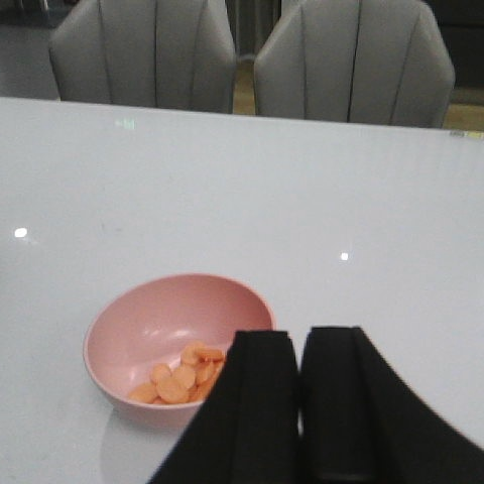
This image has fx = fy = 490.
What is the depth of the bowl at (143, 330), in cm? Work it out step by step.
Real size ~ 13.1 cm
Edge pixels: (112, 403), (225, 277)
Size in pixels = sqrt((225 - 112)**2 + (403 - 277)**2) = 169 px
Depth = focal length * real size / size in pixels = 490 * 13.1 / 169 = 38.0 cm
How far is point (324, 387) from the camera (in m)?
0.10
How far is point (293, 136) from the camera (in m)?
0.81
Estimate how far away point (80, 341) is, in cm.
42.5
